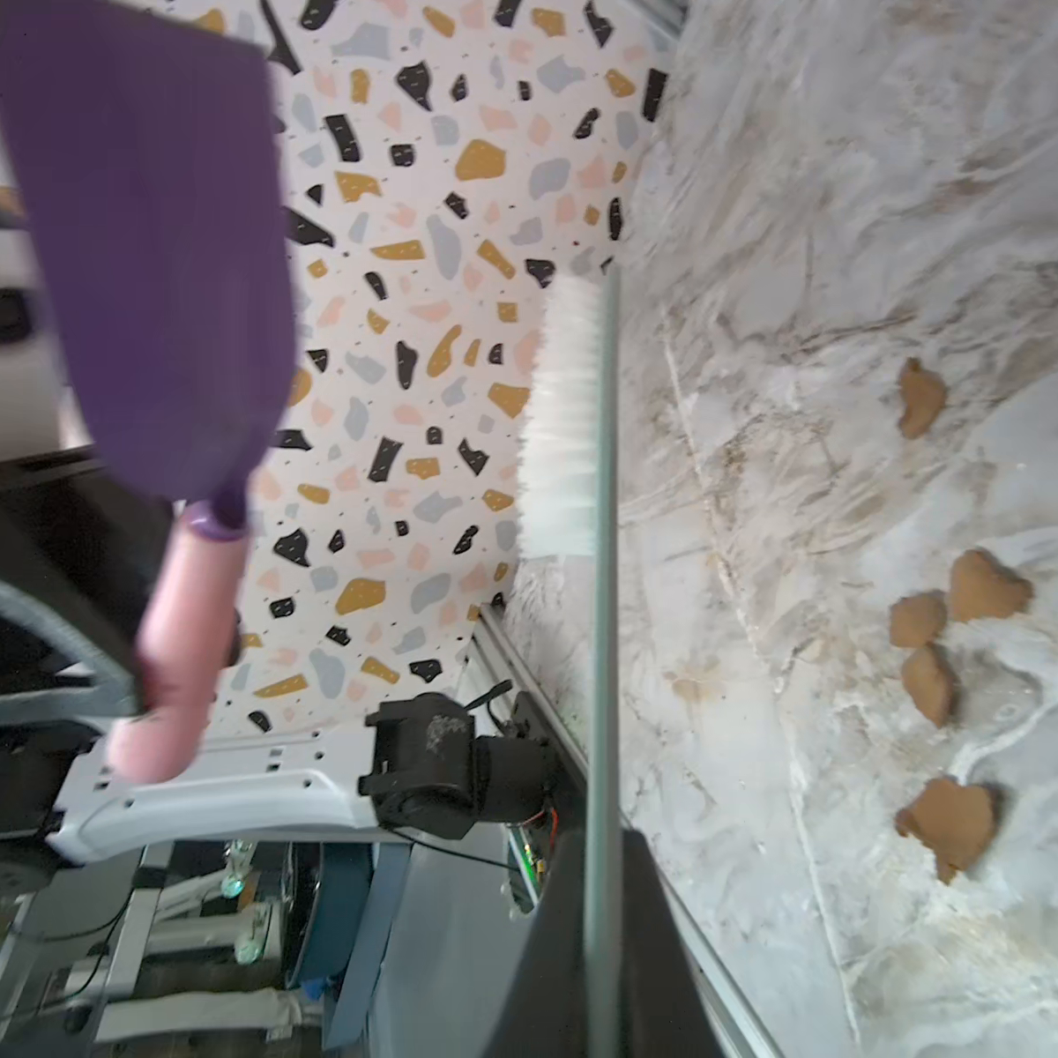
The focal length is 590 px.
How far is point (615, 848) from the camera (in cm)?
7.8
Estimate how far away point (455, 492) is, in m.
0.752
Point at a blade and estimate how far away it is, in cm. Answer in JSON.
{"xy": [153, 257], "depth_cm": 10.6}
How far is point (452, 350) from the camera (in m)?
0.715
